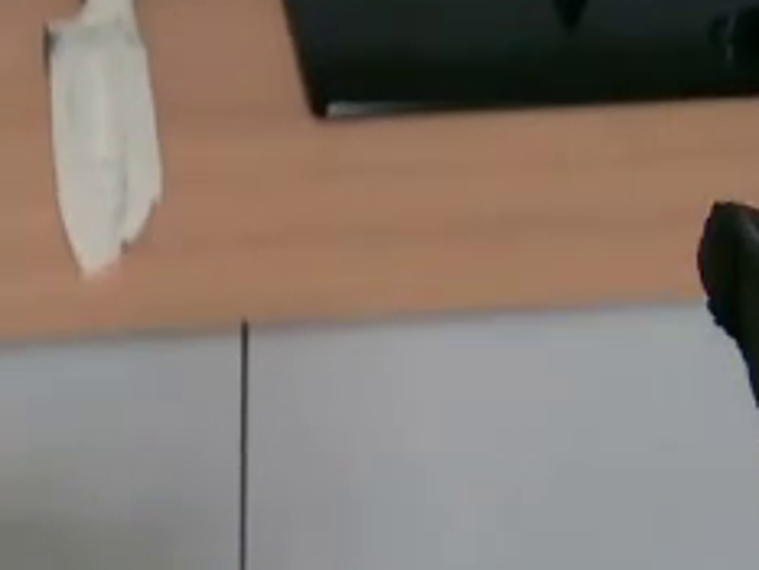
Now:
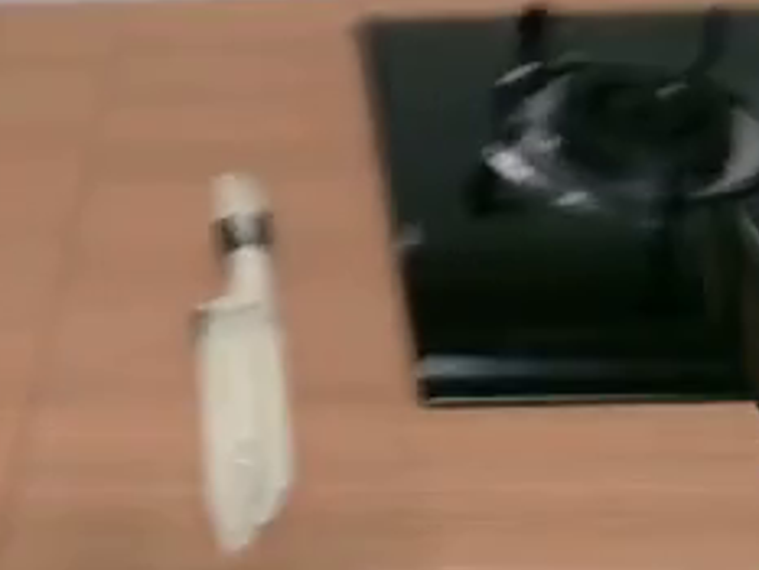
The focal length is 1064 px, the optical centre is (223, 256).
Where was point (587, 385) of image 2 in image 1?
[501, 92]
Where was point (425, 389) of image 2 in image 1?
[315, 102]
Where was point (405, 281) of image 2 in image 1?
[285, 3]
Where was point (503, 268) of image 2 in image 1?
out of view
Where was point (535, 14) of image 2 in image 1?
out of view
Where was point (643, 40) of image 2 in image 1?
out of view
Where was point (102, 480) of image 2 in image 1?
out of view
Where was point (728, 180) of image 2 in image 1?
out of view
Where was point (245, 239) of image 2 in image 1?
out of view
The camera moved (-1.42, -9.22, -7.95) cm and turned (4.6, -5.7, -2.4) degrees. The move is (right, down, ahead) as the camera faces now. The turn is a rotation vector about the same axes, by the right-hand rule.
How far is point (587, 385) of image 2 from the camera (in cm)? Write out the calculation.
Same point in image 1: (501, 92)
Lens distortion: small
Corrected for the turn = (501, 92) rotated by (-4.6, 5.7, 2.4) degrees = (620, 189)
Shift in y = 189 - 385 = -196 px
Pixels from centre = 189 - 256 = -67 px
Depth = (focal length * move down - pixels from centre * move ahead) / shift = (1064 * (-9.22) - (-67) * (-7.95)) / (-196) = (-9810.08 - 532.65) / (-196) = -10342.73 / (-196) = 52.8 cm
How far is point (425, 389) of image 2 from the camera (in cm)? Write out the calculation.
Same point in image 1: (315, 102)
Lens distortion: small
Corrected for the turn = (315, 102) rotated by (-4.6, 5.7, 2.4) degrees = (426, 193)
Shift in y = 193 - 389 = -196 px
Pixels from centre = 193 - 256 = -63 px
Depth = (focal length * move down - pixels from centre * move ahead) / shift = (1064 * (-9.22) - (-63) * (-7.95)) / (-196) = (-9810.08 - 500.85) / (-196) = -10310.93 / (-196) = 52.6 cm
